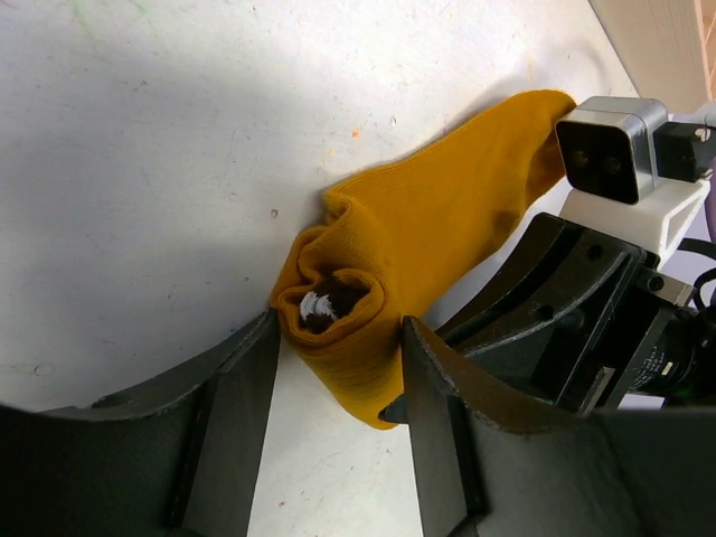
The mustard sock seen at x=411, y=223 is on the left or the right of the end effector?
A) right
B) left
A

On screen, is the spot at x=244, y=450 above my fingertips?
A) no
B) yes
A

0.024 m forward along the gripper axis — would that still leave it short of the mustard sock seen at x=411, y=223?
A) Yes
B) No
A

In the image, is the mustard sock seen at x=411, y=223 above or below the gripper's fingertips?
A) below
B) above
B

